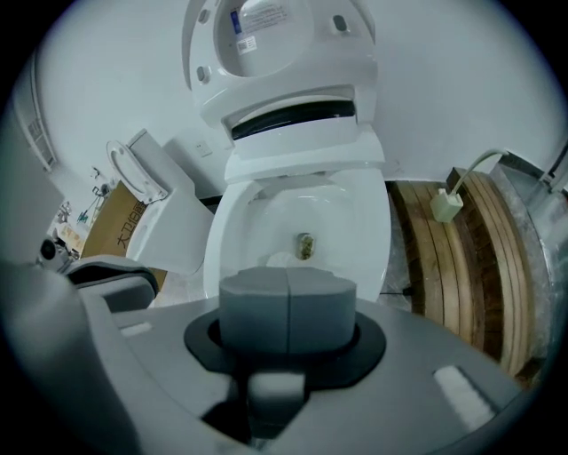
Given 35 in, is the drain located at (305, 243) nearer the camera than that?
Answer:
yes
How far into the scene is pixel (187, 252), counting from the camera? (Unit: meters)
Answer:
0.667
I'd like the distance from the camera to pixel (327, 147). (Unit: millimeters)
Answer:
262
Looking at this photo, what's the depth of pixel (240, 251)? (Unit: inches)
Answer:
12.9
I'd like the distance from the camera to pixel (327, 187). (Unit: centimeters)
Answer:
36.2
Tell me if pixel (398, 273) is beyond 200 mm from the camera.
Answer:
yes
